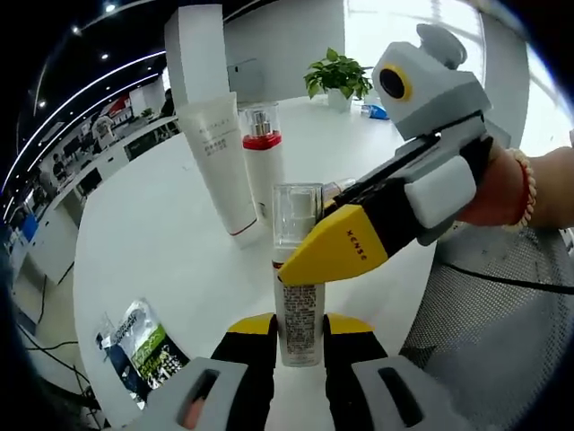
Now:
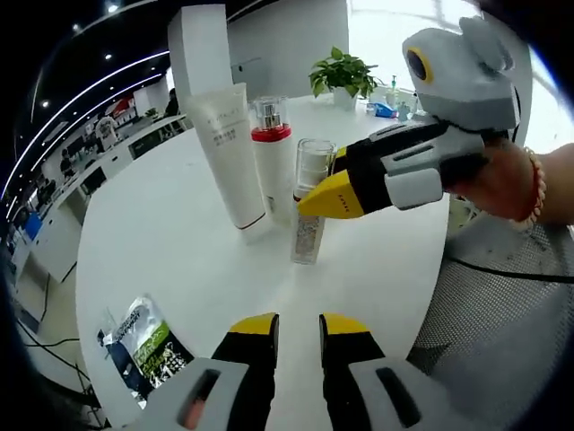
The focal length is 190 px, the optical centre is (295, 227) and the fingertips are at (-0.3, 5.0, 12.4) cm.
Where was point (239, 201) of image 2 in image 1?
[230, 208]
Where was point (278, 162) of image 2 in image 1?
[268, 169]
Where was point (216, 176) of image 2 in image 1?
[208, 183]
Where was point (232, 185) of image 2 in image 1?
[224, 192]
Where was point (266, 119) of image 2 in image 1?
[257, 127]
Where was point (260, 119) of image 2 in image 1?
[251, 127]
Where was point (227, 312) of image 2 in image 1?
[220, 316]
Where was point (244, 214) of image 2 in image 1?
[236, 220]
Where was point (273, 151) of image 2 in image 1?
[264, 159]
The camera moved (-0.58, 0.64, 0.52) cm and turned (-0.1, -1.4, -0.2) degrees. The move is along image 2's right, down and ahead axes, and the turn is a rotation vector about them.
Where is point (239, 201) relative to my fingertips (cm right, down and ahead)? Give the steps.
Same point in image 1: (230, 208)
Lens distortion: small
Corrected for the turn = (230, 208) rotated by (0.1, 1.4, 0.2) degrees = (235, 208)
Shift in y = 208 - 201 = 7 px, too small to triangulate
Depth ≈ 19.5 cm
Right of the camera ≈ -6.1 cm
Down from the camera ≈ -2.7 cm
Offset = (right, down, depth) - fingertips = (-6.1, -2.7, 19.5) - (-0.3, 5.0, 12.4) = (-5.8, -7.7, 7.1) cm
If I closed now, would that point be between the fingertips? no
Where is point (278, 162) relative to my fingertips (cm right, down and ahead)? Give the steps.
Same point in image 1: (268, 169)
Lens distortion: small
Corrected for the turn = (268, 169) rotated by (0.1, 1.4, 0.2) degrees = (273, 169)
Shift in y = 169 - 162 = 7 px, too small to triangulate
Depth ≈ 20.3 cm
Right of the camera ≈ -1.9 cm
Down from the camera ≈ -7.3 cm
Offset = (right, down, depth) - fingertips = (-1.9, -7.3, 20.3) - (-0.3, 5.0, 12.4) = (-1.6, -12.3, 7.9) cm
If I closed now, would that point be between the fingertips? no
